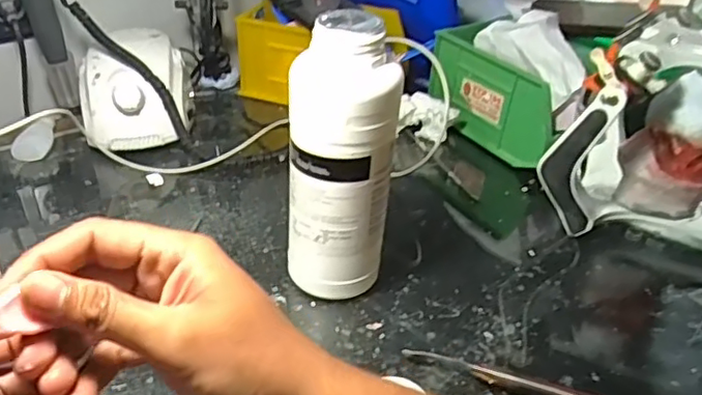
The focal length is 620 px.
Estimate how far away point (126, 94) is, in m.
0.587
